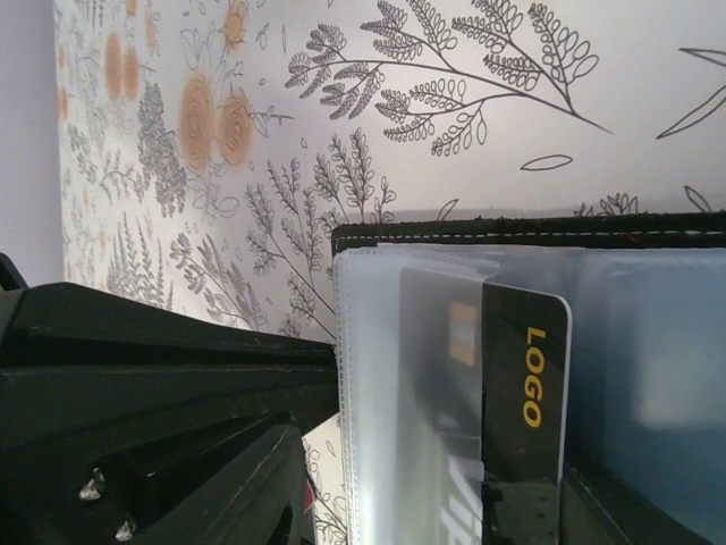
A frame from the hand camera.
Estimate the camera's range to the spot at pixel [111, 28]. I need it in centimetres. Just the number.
32.5
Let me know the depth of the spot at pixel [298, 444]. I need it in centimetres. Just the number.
9.5
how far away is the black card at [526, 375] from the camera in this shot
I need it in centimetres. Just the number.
7.7
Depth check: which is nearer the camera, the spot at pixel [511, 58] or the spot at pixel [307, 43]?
spot at pixel [511, 58]
